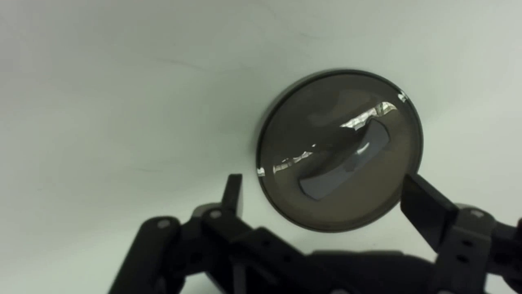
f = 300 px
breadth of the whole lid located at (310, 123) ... 0.117 metres.
